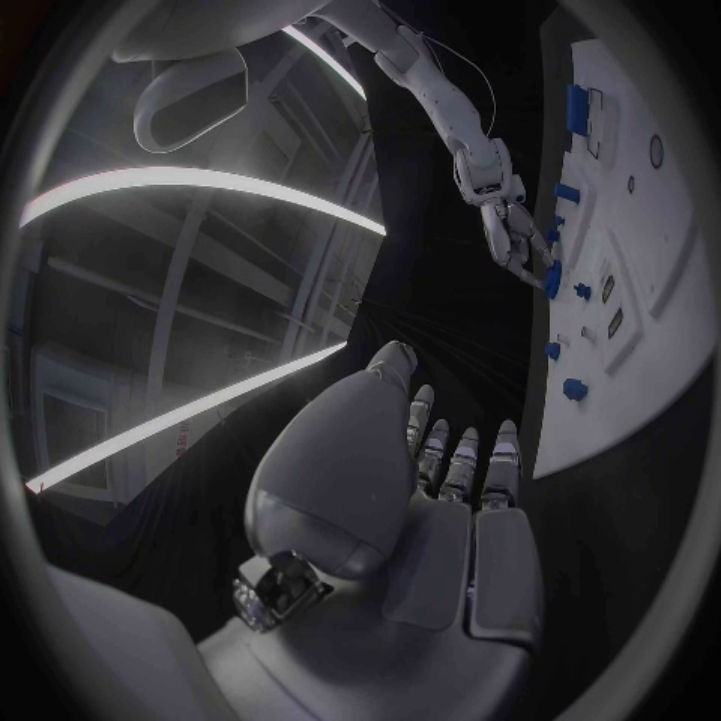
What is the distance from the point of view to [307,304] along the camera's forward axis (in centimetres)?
239.0

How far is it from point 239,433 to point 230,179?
3.929ft

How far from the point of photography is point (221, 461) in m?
0.694

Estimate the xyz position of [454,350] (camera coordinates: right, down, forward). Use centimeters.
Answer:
(48.9, -4.9, 106.1)

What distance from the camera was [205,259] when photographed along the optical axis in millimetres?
1455

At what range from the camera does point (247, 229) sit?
1752 millimetres

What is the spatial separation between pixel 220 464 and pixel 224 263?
1.597m

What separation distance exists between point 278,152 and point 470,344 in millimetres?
2357

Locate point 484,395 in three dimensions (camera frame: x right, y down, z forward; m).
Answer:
(0.570, 0.128, 0.880)

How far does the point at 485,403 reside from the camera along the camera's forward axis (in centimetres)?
86.0

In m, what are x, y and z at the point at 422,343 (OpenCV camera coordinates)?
(0.337, -0.087, 1.162)

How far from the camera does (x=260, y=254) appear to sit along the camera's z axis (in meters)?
1.944

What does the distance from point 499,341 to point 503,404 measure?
309mm

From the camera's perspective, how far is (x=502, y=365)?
0.923 m

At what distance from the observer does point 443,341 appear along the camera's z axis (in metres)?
1.115

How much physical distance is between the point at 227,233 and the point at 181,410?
1.392 meters

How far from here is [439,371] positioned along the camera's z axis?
1036mm
